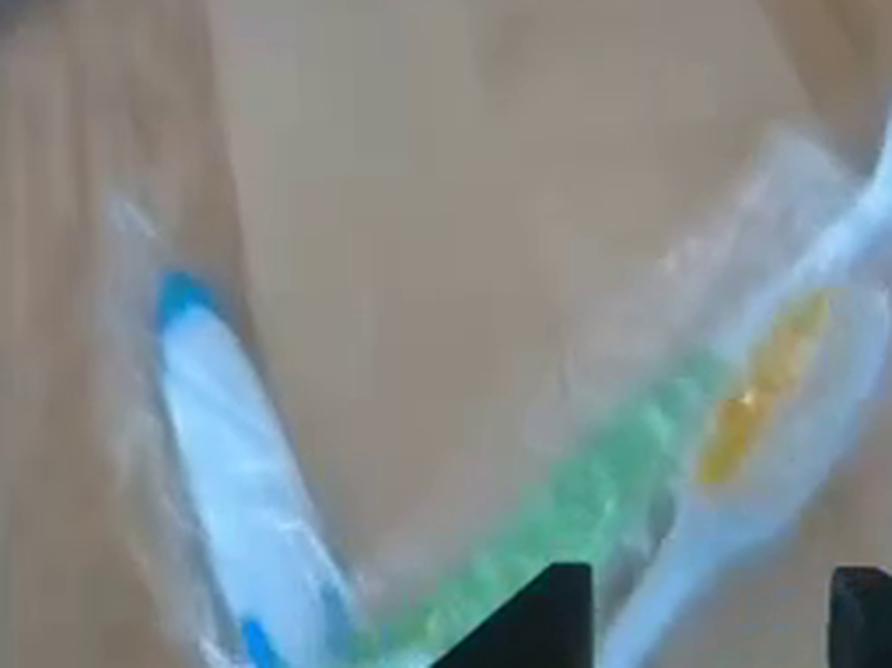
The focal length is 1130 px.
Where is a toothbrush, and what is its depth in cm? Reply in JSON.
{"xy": [281, 589], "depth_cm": 14.6}
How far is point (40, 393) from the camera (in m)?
0.173
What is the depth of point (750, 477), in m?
0.140
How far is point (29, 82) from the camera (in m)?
0.202
